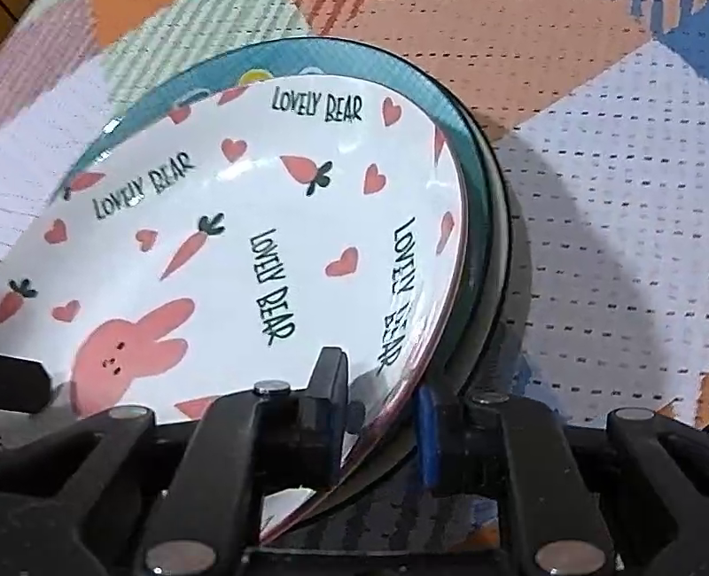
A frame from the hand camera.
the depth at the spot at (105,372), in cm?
22.5
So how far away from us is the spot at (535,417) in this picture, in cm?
9.2
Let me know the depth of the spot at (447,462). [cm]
10.0
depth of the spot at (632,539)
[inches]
2.9
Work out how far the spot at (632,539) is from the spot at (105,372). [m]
0.195
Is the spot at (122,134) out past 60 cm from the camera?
Nope
